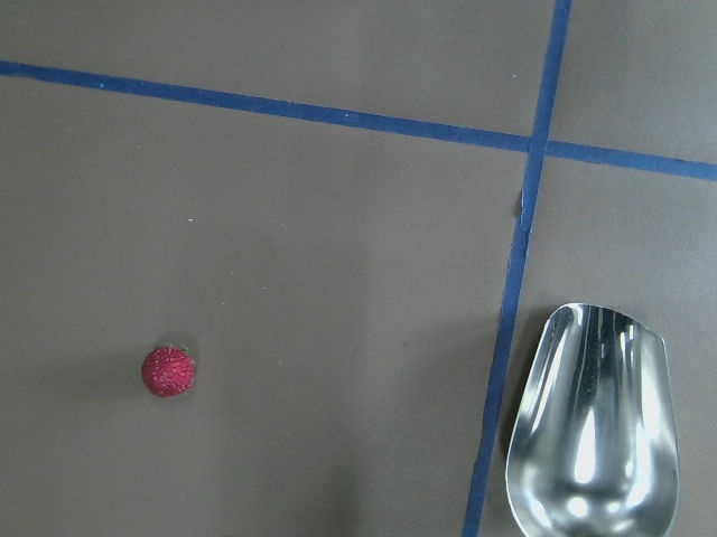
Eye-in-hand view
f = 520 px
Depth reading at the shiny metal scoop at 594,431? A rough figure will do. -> That's 12 inches.
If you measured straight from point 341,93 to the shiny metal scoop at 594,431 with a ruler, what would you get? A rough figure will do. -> That's roughly 10 inches.
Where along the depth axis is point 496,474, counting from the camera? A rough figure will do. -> About 13 inches from the camera.
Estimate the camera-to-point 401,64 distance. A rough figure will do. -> It's about 13 inches away.
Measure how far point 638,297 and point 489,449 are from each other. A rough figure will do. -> Just about 5 inches.
